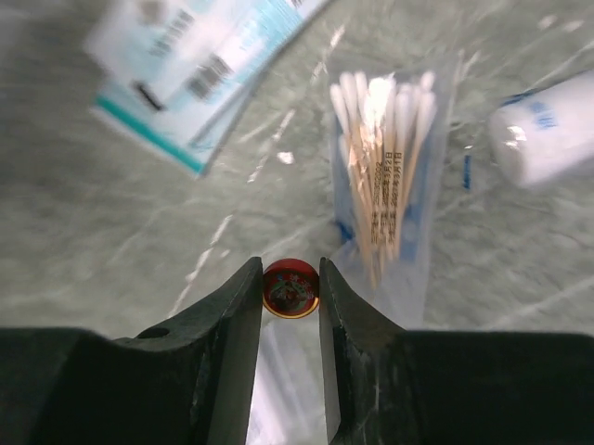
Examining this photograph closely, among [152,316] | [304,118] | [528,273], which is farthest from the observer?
[152,316]

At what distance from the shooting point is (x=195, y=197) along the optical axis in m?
0.183

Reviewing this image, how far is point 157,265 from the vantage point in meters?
0.199

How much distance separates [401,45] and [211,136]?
92 mm

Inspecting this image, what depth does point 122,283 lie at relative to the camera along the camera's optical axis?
205 millimetres

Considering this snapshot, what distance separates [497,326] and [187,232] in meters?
0.175

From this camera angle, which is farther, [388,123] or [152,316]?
[152,316]

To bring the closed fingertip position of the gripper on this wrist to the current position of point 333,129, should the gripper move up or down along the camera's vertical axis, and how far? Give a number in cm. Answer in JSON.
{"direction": "up", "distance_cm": 6.0}

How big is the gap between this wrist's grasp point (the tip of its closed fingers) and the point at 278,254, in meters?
0.043

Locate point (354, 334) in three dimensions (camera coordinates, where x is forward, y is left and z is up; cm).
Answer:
(7.3, -1.0, -2.3)

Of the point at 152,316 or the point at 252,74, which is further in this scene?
the point at 152,316

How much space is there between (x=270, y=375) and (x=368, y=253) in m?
0.096

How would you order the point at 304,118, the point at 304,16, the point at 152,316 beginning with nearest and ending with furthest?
1. the point at 304,16
2. the point at 304,118
3. the point at 152,316

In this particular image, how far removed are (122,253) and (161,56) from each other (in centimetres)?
10.6

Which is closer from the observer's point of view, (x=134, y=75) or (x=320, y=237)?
(x=134, y=75)

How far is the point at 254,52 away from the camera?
150 millimetres

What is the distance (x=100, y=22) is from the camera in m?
0.157

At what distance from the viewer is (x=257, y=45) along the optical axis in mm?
149

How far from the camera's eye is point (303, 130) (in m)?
0.168

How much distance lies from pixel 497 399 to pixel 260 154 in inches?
6.10

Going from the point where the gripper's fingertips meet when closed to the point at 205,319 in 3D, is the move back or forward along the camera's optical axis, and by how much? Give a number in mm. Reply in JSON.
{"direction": "back", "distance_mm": 65}

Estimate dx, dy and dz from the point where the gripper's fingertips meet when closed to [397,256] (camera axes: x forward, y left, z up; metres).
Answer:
(0.038, -0.053, 0.000)

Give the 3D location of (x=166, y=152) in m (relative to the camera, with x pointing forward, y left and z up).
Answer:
(0.173, 0.065, 0.032)

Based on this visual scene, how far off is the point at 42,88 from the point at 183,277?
11.3 centimetres

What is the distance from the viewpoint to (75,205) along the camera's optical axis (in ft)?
0.621

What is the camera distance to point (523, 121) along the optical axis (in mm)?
135

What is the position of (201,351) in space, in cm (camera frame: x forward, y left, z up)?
(6.0, 1.7, -2.2)
